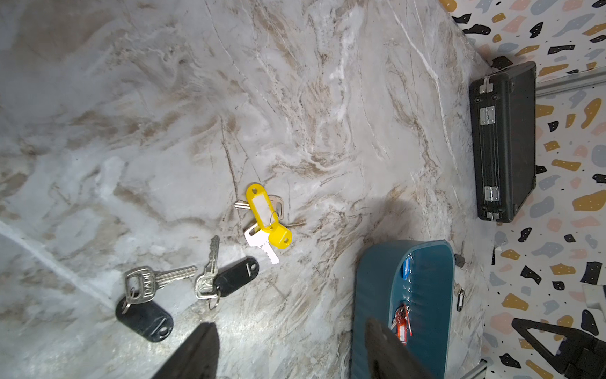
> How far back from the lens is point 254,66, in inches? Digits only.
9.2
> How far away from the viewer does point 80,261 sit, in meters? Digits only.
0.158
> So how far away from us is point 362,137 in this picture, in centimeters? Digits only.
33.0
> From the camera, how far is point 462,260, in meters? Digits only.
0.541
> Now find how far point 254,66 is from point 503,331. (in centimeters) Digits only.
91.9
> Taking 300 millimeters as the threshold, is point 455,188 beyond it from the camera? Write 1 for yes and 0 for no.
1
